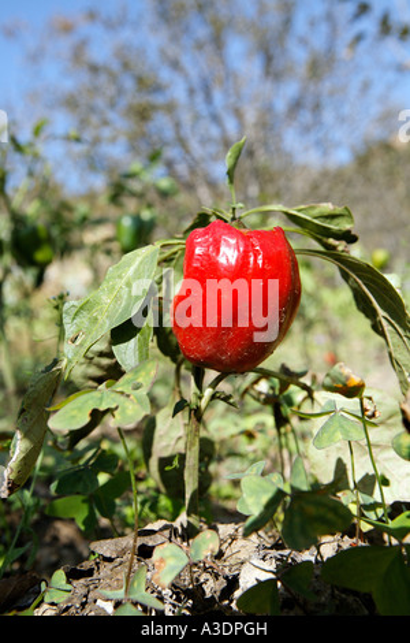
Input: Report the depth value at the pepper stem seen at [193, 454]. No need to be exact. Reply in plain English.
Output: 458 millimetres, roughly.
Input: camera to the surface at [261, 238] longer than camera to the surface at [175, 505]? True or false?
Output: false
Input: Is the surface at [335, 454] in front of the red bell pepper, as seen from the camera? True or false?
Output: false
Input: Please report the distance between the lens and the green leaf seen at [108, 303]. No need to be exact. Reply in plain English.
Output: I'd say 435 millimetres.
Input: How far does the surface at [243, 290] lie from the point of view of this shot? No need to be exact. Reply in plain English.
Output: Its depth is about 434 millimetres.
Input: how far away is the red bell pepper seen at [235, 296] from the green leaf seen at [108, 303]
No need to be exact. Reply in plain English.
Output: Just about 74 millimetres.
